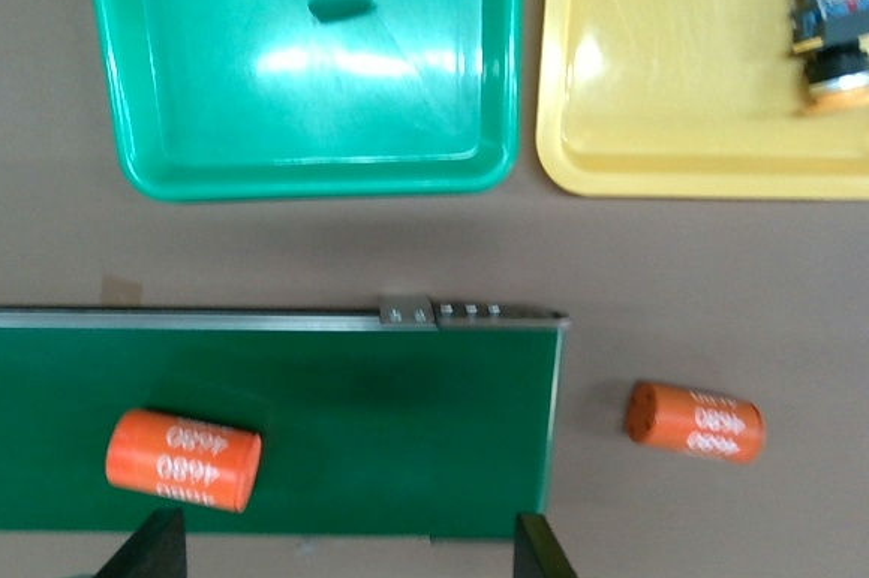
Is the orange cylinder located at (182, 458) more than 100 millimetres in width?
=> nope
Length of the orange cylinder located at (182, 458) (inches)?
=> 3.6 inches
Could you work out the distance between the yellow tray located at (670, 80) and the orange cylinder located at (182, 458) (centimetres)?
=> 38.8 centimetres
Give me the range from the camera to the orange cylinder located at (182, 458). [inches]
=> 13.8 inches
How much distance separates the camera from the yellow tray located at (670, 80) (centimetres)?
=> 36.7 centimetres
